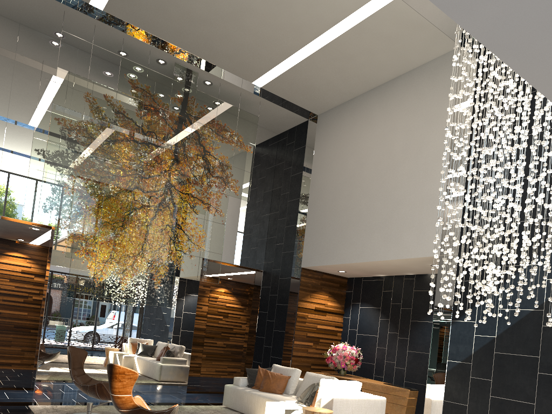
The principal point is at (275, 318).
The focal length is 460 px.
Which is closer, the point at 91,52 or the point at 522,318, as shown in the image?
the point at 522,318

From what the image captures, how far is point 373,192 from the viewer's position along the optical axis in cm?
799

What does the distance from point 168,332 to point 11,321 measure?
3794mm

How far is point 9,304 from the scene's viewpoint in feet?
33.3

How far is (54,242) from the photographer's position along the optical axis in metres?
7.95

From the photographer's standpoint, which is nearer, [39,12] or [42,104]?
[39,12]

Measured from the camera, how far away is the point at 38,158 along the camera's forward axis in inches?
305

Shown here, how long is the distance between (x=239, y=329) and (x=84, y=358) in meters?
7.27

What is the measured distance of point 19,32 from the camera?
7.53 meters

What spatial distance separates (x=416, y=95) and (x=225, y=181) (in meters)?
3.62

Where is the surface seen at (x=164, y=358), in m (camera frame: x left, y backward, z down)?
(2.21, -9.18, 0.79)

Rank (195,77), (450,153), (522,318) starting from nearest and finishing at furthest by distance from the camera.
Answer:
(450,153)
(522,318)
(195,77)

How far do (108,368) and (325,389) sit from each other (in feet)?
9.38

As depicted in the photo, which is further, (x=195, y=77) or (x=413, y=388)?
(x=195, y=77)

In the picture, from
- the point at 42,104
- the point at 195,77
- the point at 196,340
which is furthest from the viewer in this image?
the point at 196,340

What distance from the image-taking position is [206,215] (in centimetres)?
859

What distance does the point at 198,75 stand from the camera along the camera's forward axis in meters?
8.39

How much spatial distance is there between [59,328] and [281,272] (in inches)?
175

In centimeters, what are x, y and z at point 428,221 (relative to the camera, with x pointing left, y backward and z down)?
(-229, -700, -146)

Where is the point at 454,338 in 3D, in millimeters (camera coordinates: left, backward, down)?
(-2464, -6429, 278)

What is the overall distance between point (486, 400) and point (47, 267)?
7270mm

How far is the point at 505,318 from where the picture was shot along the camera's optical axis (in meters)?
5.37

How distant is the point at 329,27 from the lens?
6779 mm
